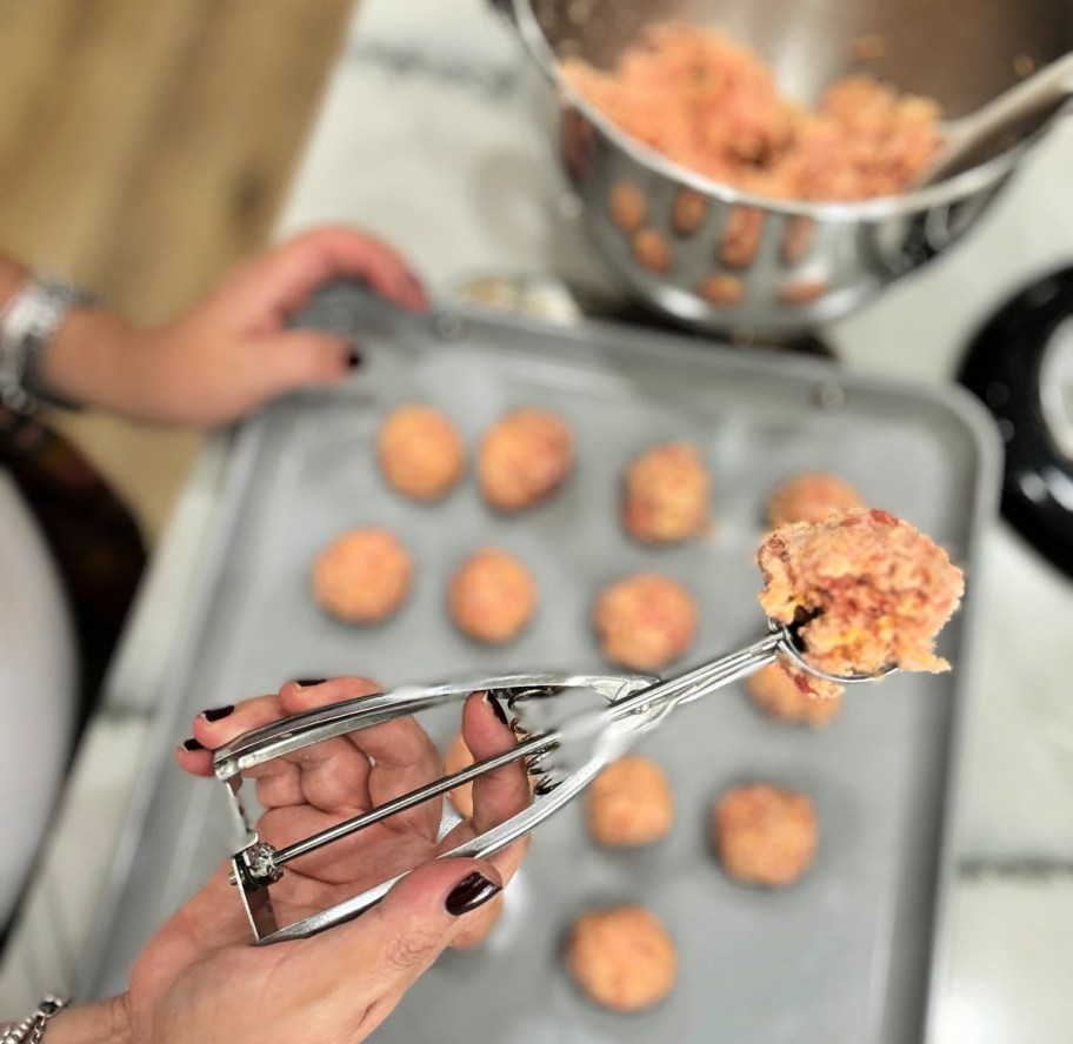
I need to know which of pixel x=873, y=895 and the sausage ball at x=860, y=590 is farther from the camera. pixel x=873, y=895
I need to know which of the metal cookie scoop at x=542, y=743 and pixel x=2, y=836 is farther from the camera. pixel x=2, y=836
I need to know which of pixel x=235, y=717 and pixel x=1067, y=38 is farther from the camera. pixel x=1067, y=38
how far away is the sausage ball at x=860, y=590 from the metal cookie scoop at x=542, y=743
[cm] 9.9 centimeters
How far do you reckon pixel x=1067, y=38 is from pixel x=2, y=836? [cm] 52.5 centimeters
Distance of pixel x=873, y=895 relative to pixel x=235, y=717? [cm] 30.9 centimeters
